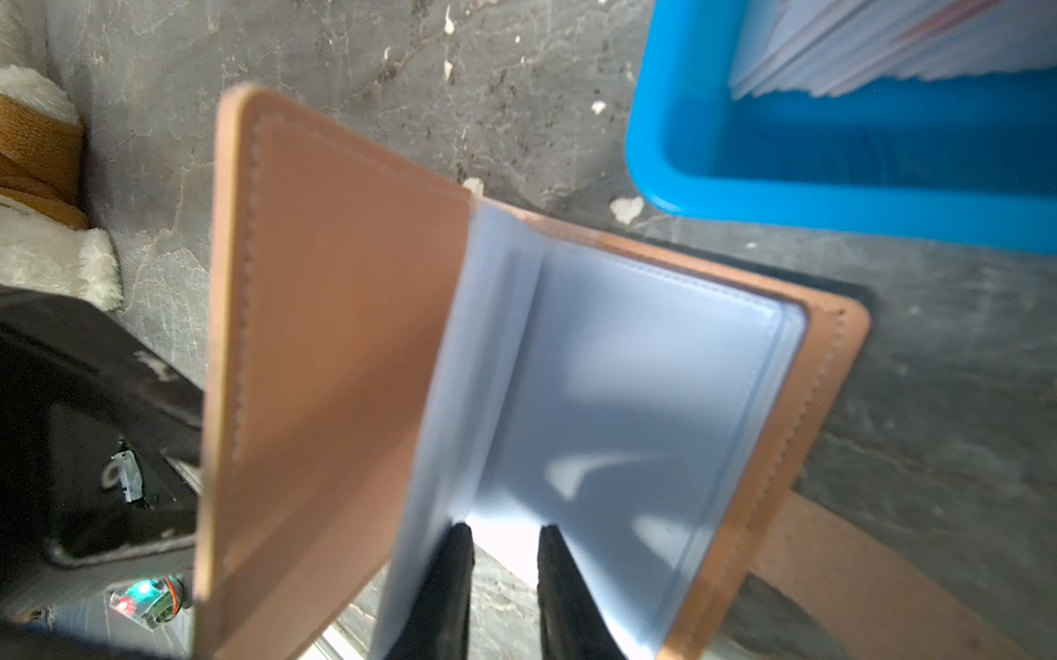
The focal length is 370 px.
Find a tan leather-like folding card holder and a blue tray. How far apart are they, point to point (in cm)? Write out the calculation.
Tan leather-like folding card holder: pixel (530, 388), depth ≈ 11.2 cm
Blue tray: pixel (919, 159), depth ≈ 7.1 cm
Offset in the image plane ≈ 8.6 cm
Depth offset = 11.2 - 7.1 = 4.1 cm
Straight-line distance = √(offset in the image plane² + depth offset²) = √(8.6² + 4.1²) = 9.5 cm
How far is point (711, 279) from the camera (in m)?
0.09
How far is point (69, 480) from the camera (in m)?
0.08
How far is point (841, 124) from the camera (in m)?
0.07
